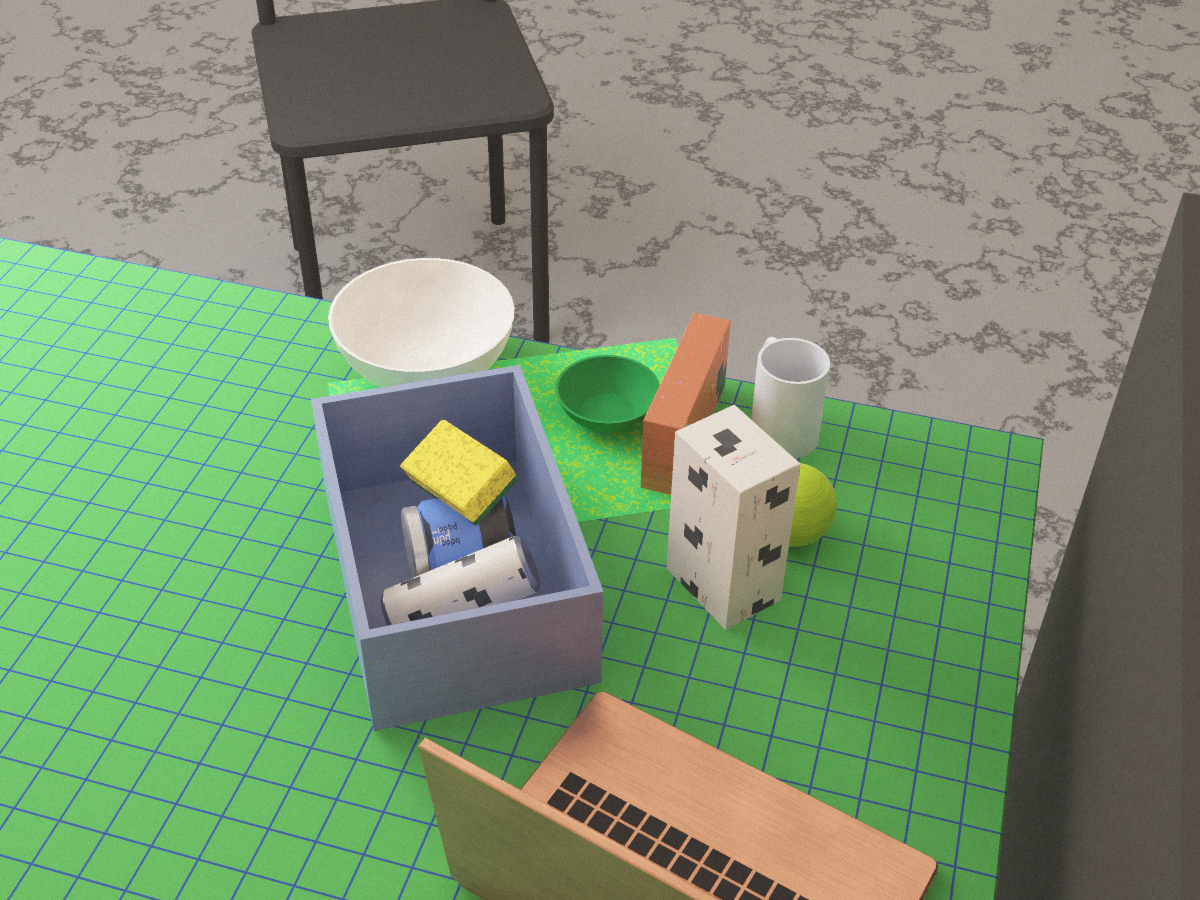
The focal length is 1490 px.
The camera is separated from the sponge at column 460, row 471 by 1.33 m.
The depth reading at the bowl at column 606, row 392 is 1.58 m.
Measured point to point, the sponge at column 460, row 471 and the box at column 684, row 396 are 0.25 m apart.
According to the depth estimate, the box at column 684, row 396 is 1.45 m from the camera.
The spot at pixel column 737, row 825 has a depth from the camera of 1.19 m.
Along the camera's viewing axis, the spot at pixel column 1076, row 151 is 3.11 m out.
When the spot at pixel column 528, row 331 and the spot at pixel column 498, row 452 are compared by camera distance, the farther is the spot at pixel column 528, row 331.
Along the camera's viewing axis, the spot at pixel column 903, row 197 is 2.97 m out.
